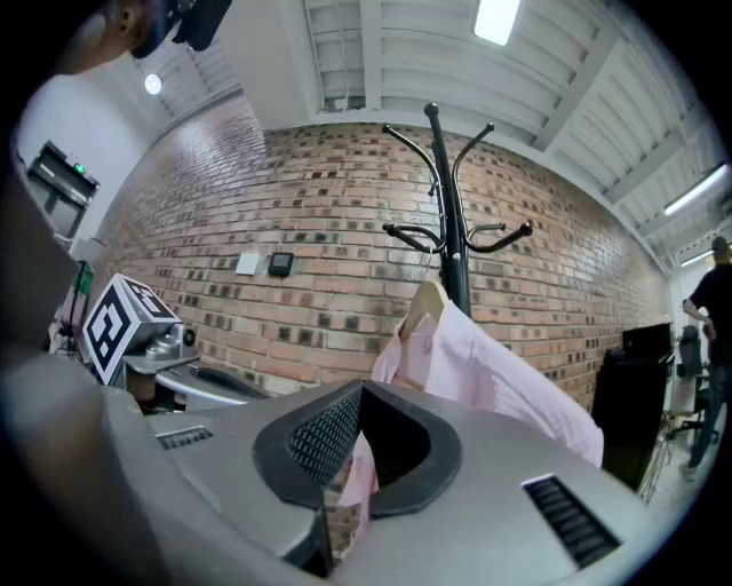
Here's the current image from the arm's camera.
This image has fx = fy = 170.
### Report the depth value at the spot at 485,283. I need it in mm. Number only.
581

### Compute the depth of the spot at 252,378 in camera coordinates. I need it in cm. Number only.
53.0

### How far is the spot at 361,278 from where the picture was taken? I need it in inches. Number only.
23.8

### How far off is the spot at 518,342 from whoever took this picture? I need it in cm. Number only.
50.8

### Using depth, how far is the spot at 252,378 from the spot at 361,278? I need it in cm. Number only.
54.6

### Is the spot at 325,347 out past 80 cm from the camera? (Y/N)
N

